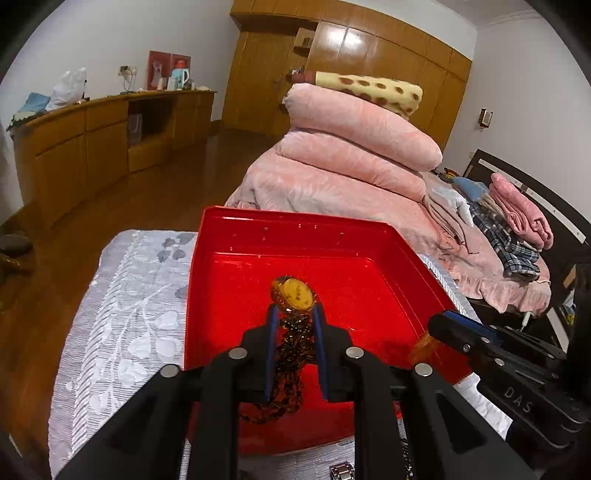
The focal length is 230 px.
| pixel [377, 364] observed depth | 70 millimeters |
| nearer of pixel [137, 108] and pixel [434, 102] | pixel [137, 108] |
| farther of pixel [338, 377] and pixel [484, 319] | pixel [484, 319] |
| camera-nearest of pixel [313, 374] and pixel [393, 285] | pixel [313, 374] |
